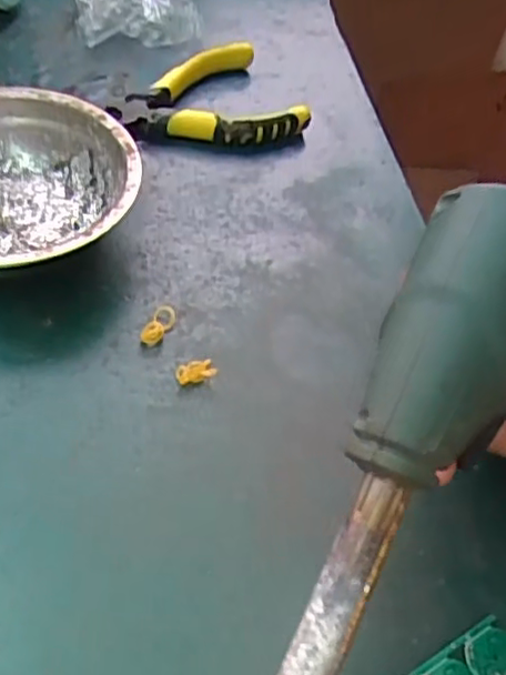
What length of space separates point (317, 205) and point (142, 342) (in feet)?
0.45

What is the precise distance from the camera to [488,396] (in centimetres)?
19.8

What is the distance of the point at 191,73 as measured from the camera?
43.4cm

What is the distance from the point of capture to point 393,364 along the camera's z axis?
0.20 meters

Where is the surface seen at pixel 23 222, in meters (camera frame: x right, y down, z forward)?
(-0.114, -0.057, 0.343)

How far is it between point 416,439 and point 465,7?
72.6 cm

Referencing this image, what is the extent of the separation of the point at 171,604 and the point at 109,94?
316mm

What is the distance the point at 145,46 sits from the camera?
462 mm

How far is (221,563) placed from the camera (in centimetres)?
26.8

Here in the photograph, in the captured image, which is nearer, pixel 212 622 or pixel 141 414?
pixel 212 622

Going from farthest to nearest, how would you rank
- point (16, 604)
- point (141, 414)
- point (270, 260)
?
point (270, 260), point (141, 414), point (16, 604)

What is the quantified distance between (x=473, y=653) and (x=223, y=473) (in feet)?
0.39

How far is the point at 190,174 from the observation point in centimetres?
40.3

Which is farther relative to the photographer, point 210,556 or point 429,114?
point 429,114

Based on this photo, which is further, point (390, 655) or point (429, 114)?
point (429, 114)

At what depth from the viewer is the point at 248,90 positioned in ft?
1.49

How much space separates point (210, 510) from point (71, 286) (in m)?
0.14

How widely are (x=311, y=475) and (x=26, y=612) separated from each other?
0.422 ft

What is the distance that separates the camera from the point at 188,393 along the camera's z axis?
31.7cm

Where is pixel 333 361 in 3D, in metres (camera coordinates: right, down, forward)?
(0.037, 0.012, 0.332)

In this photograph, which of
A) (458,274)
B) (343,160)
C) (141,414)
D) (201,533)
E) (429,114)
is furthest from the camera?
(429,114)

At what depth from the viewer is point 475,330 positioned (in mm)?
196

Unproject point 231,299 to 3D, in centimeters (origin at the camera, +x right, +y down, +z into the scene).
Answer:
(-1.2, -1.9, 35.4)
